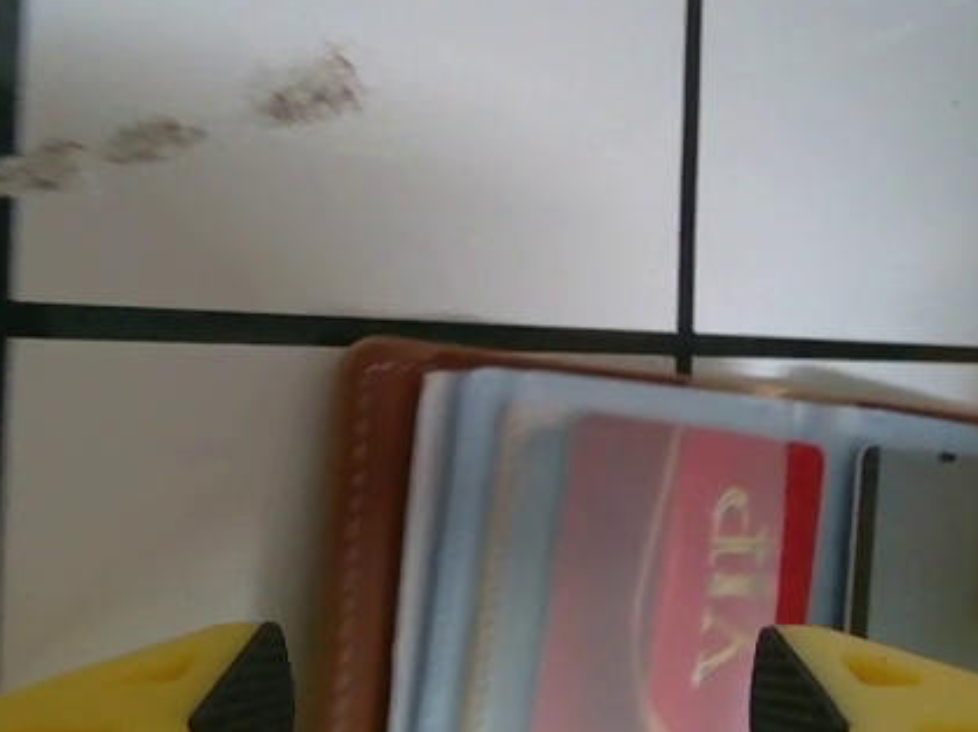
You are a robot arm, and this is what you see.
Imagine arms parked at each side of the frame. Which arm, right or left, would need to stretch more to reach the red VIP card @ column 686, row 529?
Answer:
left
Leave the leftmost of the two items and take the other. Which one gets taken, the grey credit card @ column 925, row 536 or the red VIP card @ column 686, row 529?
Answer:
the grey credit card
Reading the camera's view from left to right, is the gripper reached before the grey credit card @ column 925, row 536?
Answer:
yes
